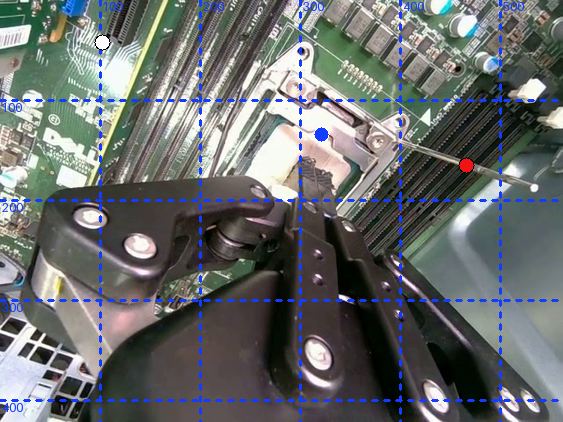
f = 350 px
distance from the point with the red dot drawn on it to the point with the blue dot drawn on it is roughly 0.064 m
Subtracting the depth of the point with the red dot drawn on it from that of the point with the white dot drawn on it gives 0.023 m.
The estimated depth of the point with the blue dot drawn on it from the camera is 0.163 m.
